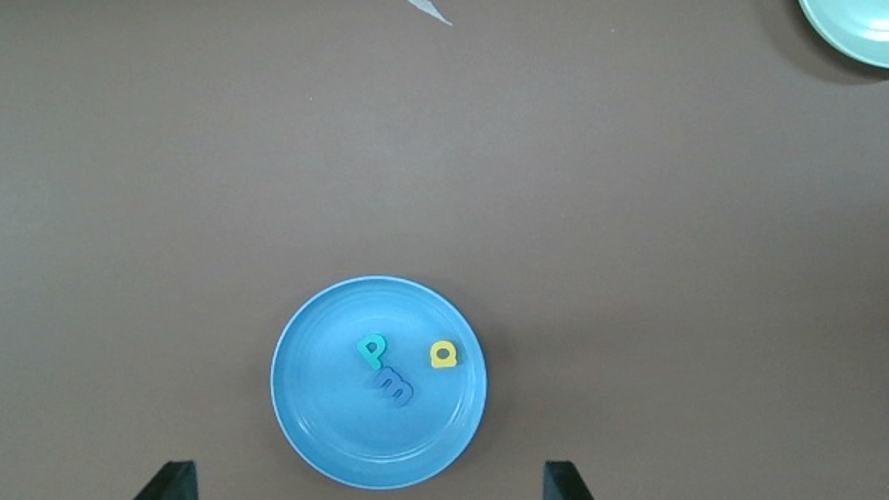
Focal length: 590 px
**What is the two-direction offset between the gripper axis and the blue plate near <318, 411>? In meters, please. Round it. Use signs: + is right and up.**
-0.08, -0.12

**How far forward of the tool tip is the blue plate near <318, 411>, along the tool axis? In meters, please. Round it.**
0.38

